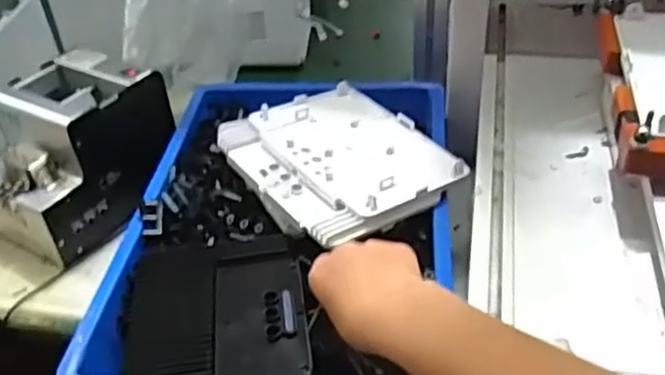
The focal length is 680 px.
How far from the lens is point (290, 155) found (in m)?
0.629

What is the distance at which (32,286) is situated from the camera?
67.4 cm

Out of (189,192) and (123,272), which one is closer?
(123,272)

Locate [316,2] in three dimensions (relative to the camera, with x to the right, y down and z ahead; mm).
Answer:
(-26, -294, 1105)

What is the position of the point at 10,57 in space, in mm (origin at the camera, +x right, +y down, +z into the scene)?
(-390, -157, 838)

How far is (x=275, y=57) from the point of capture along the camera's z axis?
0.986m

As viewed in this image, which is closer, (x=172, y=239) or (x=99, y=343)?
(x=99, y=343)

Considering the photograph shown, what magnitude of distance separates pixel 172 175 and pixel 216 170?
43mm

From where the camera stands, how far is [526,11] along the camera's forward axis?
2.464 ft

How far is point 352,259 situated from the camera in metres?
0.465

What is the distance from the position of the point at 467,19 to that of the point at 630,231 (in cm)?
27.7

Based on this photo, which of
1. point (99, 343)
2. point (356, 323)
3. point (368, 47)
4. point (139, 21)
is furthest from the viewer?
point (368, 47)

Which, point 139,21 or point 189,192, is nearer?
point 189,192

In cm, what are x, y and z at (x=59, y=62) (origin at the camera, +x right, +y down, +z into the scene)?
(-29.1, -13.2, 73.5)

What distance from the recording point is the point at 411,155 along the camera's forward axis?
2.070 ft

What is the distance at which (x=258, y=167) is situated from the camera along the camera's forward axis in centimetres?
61.8

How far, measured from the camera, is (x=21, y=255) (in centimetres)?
70.8

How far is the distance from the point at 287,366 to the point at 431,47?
457mm

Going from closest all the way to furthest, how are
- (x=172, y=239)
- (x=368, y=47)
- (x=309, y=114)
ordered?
1. (x=172, y=239)
2. (x=309, y=114)
3. (x=368, y=47)

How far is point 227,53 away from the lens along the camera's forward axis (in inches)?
34.21

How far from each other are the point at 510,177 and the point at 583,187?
0.054 metres

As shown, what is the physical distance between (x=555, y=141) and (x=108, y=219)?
1.468ft

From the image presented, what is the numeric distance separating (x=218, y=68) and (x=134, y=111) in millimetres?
191
